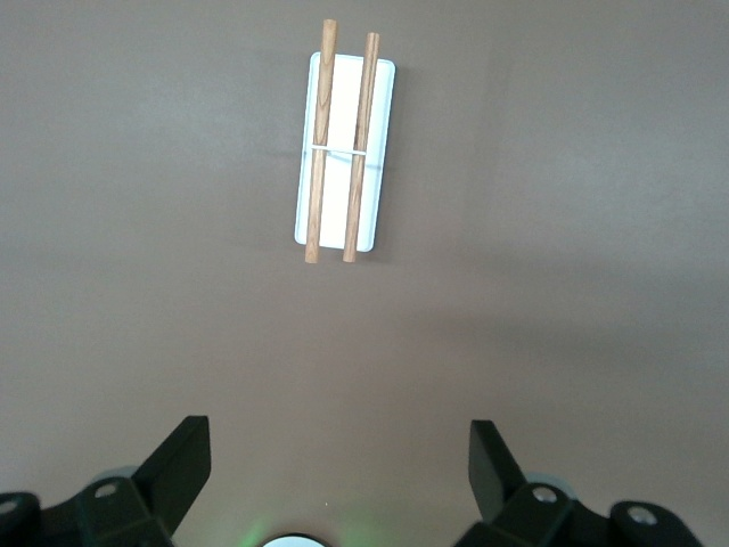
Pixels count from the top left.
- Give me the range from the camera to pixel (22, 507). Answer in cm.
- Approximately 9.7 cm
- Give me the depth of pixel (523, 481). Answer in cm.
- Approximately 11.8 cm
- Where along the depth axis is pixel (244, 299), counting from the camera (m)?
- Approximately 0.615 m
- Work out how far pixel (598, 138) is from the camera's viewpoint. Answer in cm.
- Approximately 56.0 cm
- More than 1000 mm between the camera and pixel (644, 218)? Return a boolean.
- False
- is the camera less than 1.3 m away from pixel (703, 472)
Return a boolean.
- True
